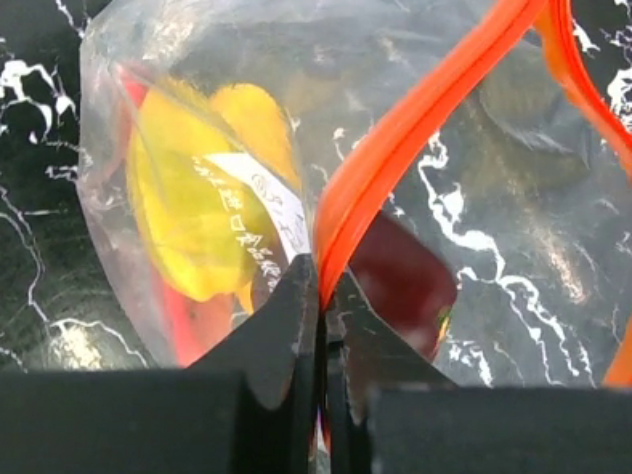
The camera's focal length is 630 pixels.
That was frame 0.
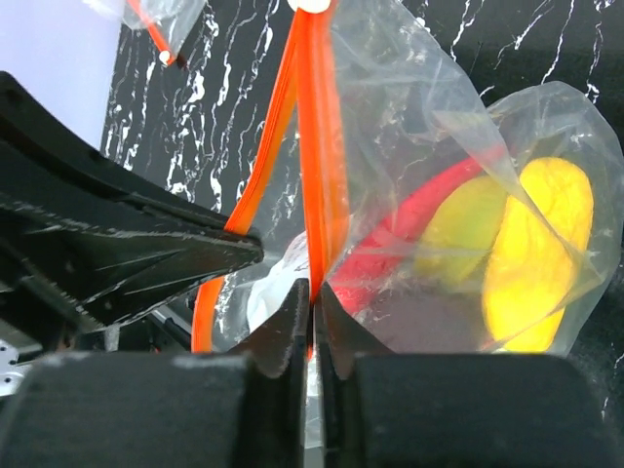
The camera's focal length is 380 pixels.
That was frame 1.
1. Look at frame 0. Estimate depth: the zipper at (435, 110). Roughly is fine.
roughly 13 centimeters
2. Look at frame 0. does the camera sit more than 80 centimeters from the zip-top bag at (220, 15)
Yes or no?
no
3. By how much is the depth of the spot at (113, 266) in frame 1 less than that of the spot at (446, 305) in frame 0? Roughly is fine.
10 centimeters
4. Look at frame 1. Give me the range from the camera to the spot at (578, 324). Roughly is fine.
roughly 28 centimeters
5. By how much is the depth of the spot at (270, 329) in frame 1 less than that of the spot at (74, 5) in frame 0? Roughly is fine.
24 centimeters
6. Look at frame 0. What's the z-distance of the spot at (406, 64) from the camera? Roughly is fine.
roughly 36 centimeters
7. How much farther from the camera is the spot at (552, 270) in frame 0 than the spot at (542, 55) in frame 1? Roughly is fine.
10 centimeters
